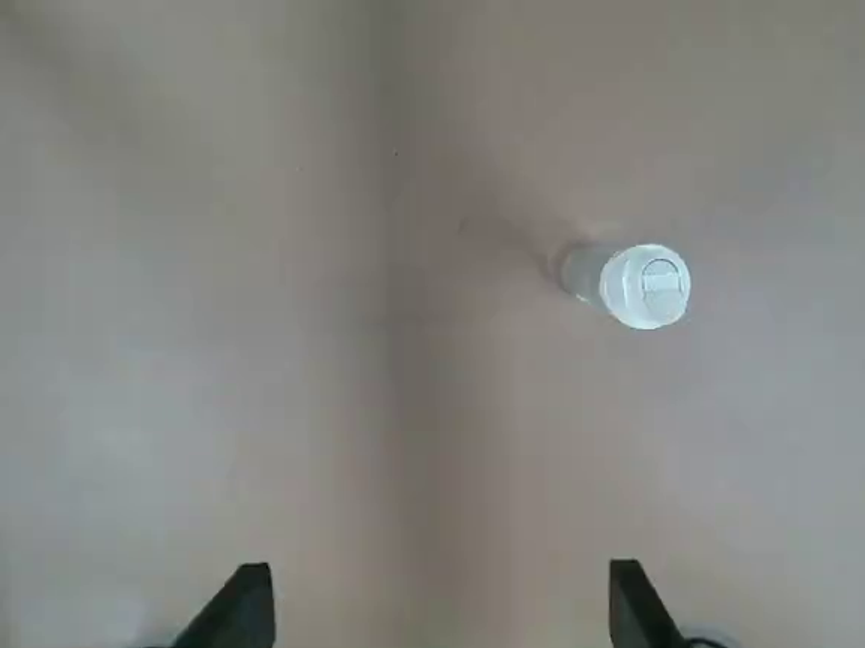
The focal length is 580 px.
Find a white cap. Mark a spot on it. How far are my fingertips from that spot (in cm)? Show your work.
Where the fingertips would meet: pixel (446, 564), depth ≈ 15.6 cm
White cap: pixel (644, 283), depth ≈ 38.3 cm
Forward = object depth - fingertip depth = 38.3 - 15.6 = 22.7 cm
Right of the fingertips ≈ 11.9 cm
Down from the fingertips ≈ -10.6 cm
Straight-line distance = √(forward² + right² + down²) = √(22.7² + 11.9² + (-10.6)²) = 27.7 cm
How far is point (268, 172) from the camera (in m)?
0.607
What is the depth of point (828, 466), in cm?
65.9
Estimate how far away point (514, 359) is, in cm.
64.1
